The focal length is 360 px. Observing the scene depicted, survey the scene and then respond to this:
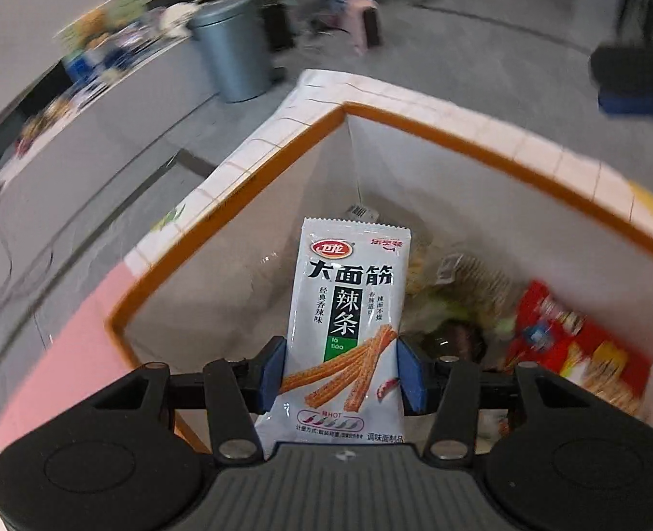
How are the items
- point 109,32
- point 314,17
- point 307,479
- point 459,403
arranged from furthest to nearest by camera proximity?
point 314,17, point 109,32, point 459,403, point 307,479

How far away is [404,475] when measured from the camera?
2.17 inches

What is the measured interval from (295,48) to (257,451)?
180.1 centimetres

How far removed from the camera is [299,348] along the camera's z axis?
0.146m

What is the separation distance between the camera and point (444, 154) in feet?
0.687

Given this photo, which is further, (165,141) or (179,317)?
(165,141)

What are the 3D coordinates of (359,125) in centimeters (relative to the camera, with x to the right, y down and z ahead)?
(2.2, -9.7, 23.8)

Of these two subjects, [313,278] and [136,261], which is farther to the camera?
[136,261]

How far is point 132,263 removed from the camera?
32.8 cm

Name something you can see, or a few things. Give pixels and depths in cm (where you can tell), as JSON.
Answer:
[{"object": "pink mat", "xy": [73, 337], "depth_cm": 29.0}, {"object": "dark packet", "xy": [455, 339], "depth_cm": 20.0}, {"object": "white spicy-strip snack packet", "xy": [348, 323], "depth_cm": 15.1}, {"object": "red snack pack", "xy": [580, 342]}]

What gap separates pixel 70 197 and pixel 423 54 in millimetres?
1502

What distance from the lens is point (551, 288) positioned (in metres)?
0.210

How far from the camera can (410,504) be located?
49 millimetres

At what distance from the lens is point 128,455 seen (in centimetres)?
5.4

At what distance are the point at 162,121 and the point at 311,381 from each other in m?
1.407

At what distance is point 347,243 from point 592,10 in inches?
120.81

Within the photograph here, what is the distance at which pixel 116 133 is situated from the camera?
110.3 cm

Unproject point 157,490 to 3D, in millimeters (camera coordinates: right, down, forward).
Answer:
(-30, 38, 48)
